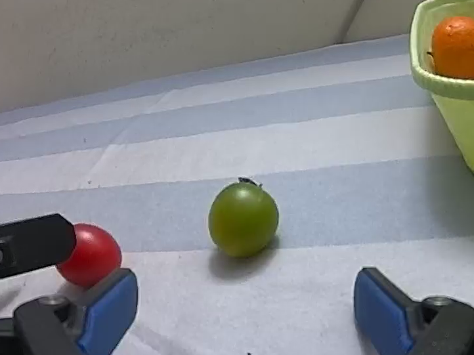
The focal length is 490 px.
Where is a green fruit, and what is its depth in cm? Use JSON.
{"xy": [242, 218], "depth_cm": 19.1}
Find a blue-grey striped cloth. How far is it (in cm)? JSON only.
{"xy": [132, 162], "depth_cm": 32.2}
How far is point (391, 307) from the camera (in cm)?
10.4
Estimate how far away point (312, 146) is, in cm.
27.1
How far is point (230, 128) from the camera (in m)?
0.326
